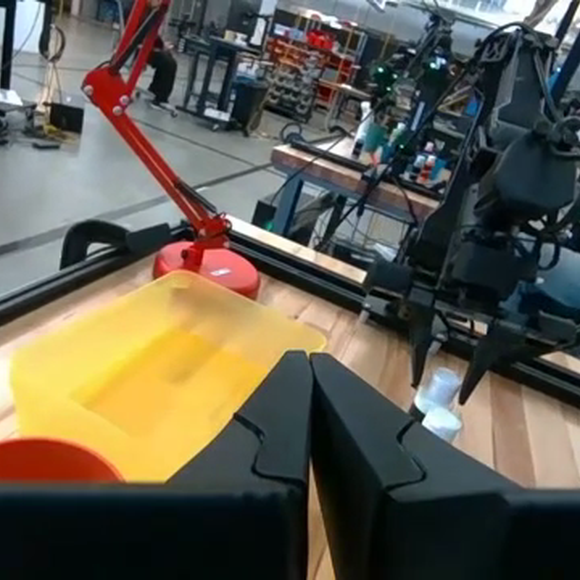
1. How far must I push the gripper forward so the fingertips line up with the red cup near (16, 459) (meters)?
0.113 m ahead.
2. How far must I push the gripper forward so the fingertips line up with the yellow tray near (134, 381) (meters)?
0.346 m ahead.
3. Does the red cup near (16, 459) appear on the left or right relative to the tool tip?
Left, as far as I can tell.
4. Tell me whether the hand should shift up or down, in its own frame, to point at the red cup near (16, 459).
Go down.
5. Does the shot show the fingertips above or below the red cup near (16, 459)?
In the shot, the fingertips are above the red cup near (16, 459).
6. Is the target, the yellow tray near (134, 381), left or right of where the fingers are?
Looks like left.
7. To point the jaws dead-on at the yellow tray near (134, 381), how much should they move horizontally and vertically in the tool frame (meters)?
Move 0.130 m left and 0.193 m down.
